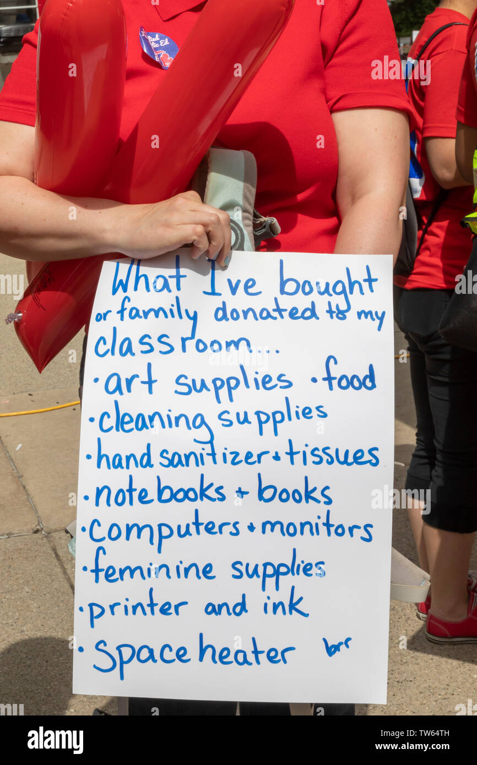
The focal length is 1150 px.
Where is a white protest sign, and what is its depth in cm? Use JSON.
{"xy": [235, 479], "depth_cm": 178.4}
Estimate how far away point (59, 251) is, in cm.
180.2
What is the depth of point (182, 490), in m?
1.786
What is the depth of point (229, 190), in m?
1.791
